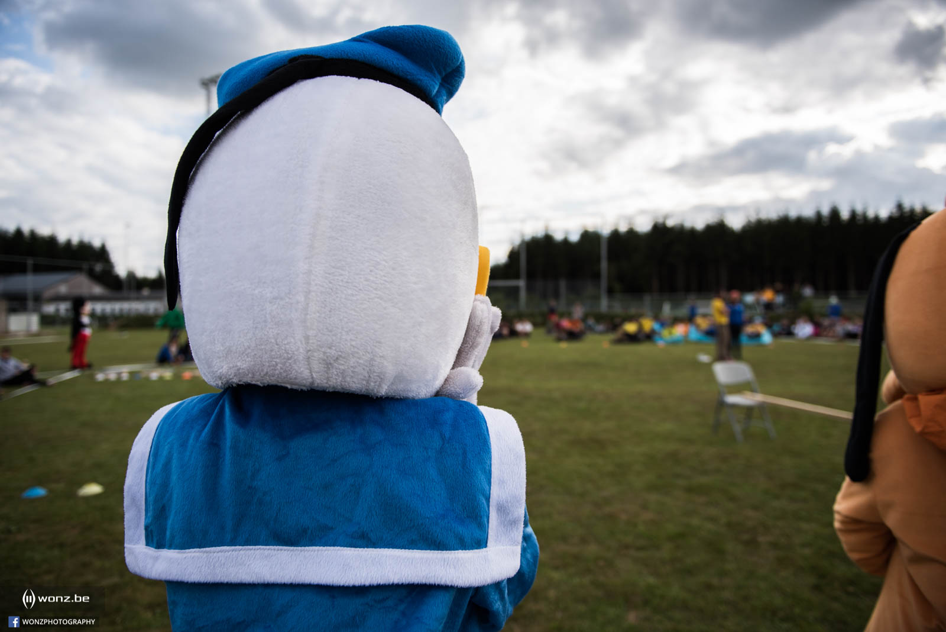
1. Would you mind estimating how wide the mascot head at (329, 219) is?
roughly 39.4 centimetres
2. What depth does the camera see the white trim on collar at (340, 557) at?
roughly 74.6 centimetres
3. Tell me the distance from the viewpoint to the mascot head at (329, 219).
roughly 73.8 centimetres
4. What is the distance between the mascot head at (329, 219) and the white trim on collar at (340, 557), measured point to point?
roughly 41.0 centimetres
